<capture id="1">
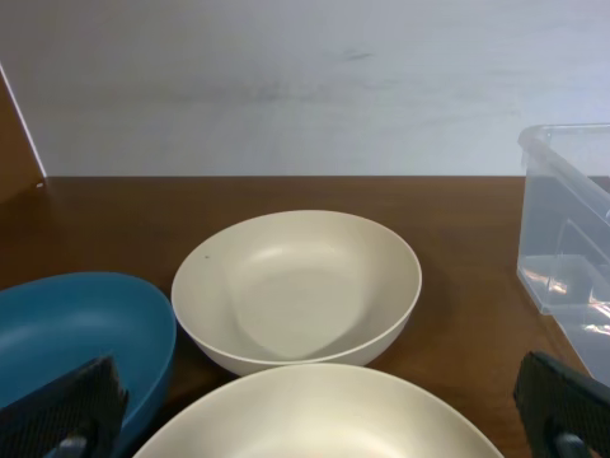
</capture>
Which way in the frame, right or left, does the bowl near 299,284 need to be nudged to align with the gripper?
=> Right.
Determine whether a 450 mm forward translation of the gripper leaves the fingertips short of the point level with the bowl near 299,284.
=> No.
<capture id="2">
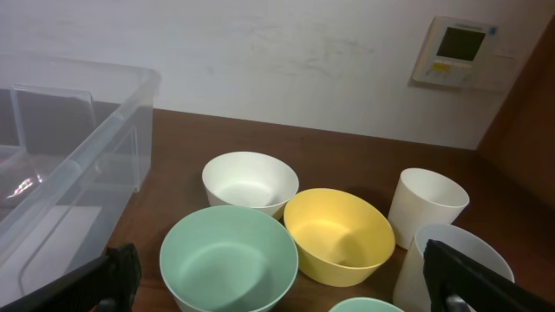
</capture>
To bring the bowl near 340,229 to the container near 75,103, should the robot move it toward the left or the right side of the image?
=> Left.
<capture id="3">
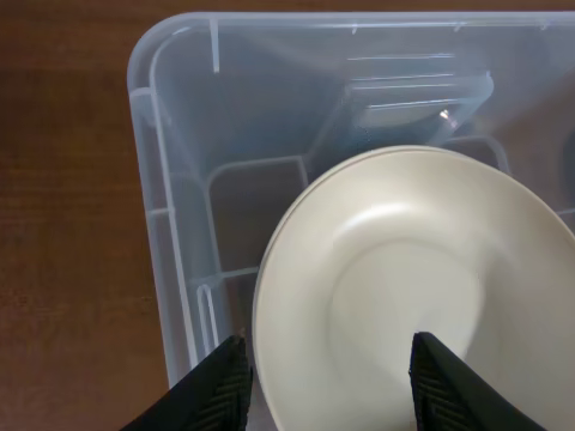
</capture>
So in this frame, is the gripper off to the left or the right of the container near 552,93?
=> Left.
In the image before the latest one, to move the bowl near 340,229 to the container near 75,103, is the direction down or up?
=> Up.
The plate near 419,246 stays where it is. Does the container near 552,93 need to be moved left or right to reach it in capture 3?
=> Left.
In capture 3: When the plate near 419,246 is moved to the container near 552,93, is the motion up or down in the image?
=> Up.
